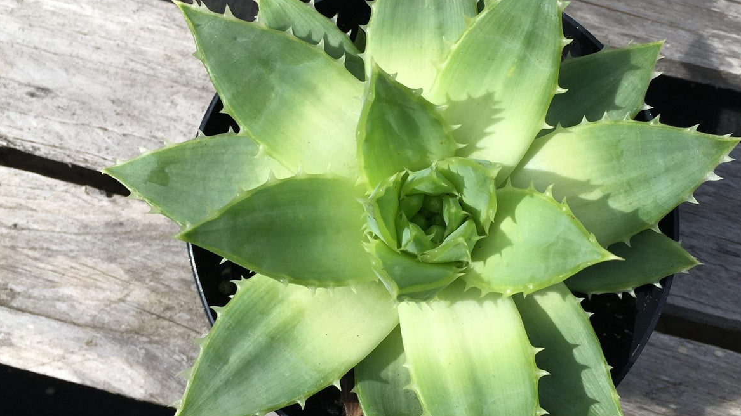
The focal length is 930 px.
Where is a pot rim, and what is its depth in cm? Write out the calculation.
Location: (642, 300)
Endpoints: (186, 245), (671, 278)
Apparent size = √((671 − 186)² + (278 − 245)²) = 486 px
Actual size ≈ 16.4 cm
Distance = focal length × actual size ÷ apparent size = 930 × 16.4 ÷ 486 = 31.4 cm
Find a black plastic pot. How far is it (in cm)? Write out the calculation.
Location: (327, 408)
Endpoints: (202, 129), (646, 342)
Apparent size = √((646 − 202)² + (342 − 129)²) = 492 px
Actual size ≈ 16.9 cm
Distance = focal length × actual size ÷ apparent size = 930 × 16.9 ÷ 492 = 31.9 cm
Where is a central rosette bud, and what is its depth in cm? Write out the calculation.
Location: (428, 223)
Endpoints: (385, 284), (478, 161)
Apparent size = √((478 − 385)² + (284 − 161)²) = 154 px
Actual size ≈ 4.0 cm
Distance = focal length × actual size ÷ apparent size = 930 × 4.0 ÷ 154 = 24.2 cm
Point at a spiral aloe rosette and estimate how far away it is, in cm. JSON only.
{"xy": [423, 214], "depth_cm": 25.3}
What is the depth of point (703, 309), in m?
0.356
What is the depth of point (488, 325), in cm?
25.2
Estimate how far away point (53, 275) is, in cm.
35.5
